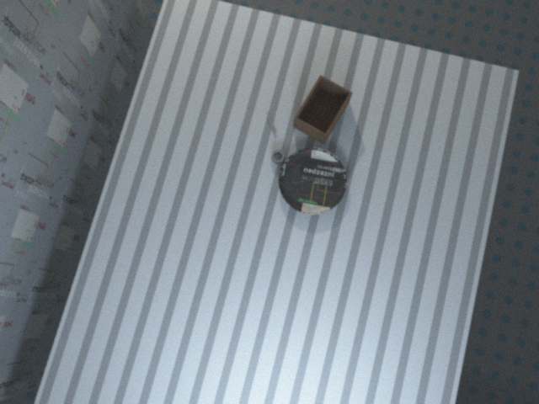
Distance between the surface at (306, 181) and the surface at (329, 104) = 17.4 centimeters
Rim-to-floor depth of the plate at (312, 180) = 1.2 centimeters
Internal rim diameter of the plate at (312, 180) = 13.9 centimeters
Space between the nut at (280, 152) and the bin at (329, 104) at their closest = 6.0 centimeters
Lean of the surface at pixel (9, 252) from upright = 0°
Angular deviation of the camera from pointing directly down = 11°
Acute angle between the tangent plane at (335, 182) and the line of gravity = 89°
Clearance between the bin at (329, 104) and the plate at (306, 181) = 1.6 centimeters
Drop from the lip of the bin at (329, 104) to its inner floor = 5.0 centimeters
